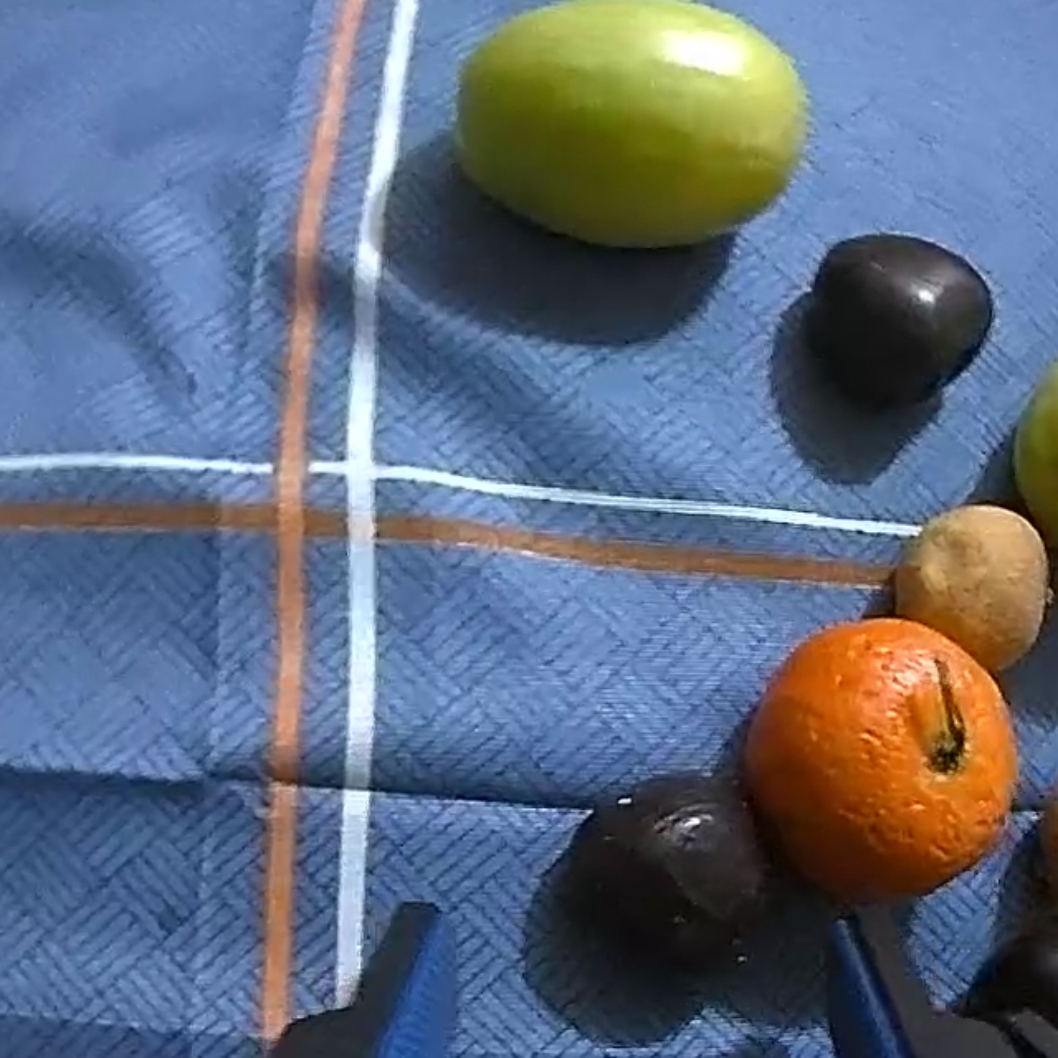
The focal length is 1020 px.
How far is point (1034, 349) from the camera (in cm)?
16.3
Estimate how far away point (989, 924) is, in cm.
14.5
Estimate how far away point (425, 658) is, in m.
0.132
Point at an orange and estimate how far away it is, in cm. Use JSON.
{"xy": [876, 754], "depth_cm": 11.8}
